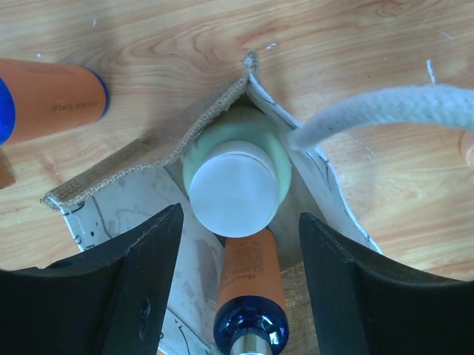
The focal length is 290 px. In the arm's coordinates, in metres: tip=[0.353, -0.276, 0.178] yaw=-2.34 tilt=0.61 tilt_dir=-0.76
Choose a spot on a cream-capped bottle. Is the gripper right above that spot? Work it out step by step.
Cream-capped bottle: at (235, 194)
Spot straight below the gripper: (240, 215)
Gap right in the image ≈ -0.002 m
Gap up in the image ≈ 0.011 m
Image right, in the arm's axes = (cos(yaw), sin(yaw)) = (cos(-2.34), sin(-2.34)) = (-0.696, -0.718)
Image up, in the arm's axes = (-sin(yaw), cos(yaw)) = (0.718, -0.696)
Move = gap right · image right + gap up · image up = -0.002 · (-0.696, -0.718) + 0.011 · (0.718, -0.696) = (0.009, -0.006) m
Goal = tip + move = (0.353, -0.276) + (0.009, -0.006) = (0.362, -0.282) m
Distance to move = √(0.009² + (-0.006)²) = 0.011 m
Lined up (within 0.02 m)? 0.011 < 0.02, so yes
